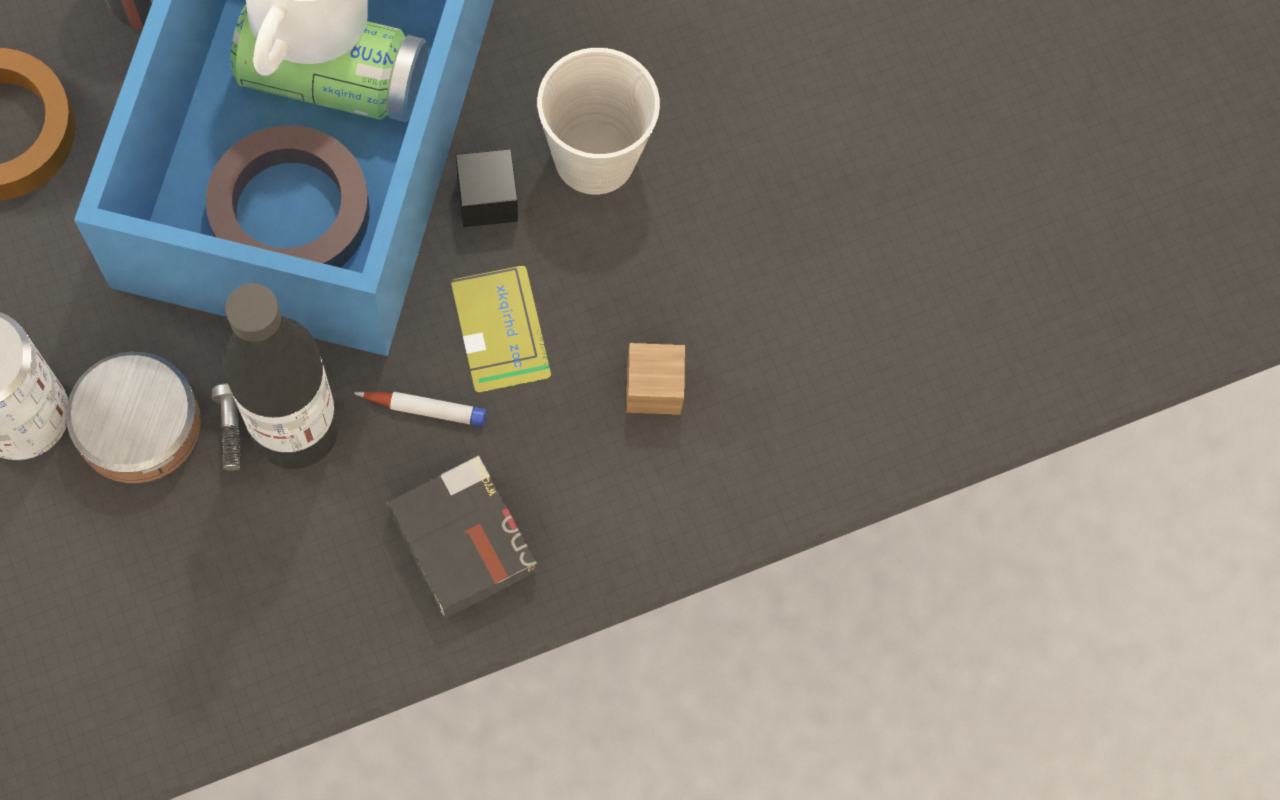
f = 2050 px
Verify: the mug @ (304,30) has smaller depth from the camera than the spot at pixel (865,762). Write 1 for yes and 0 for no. 1
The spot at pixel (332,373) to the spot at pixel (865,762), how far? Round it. 1.0 meters
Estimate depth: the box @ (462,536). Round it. 1.4 meters
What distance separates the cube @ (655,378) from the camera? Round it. 1.4 meters
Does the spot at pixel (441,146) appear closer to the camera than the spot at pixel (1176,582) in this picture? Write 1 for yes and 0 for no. 1
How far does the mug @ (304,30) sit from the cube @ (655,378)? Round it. 0.3 meters
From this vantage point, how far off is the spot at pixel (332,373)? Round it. 1.4 meters
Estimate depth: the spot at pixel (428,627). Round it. 1.4 meters
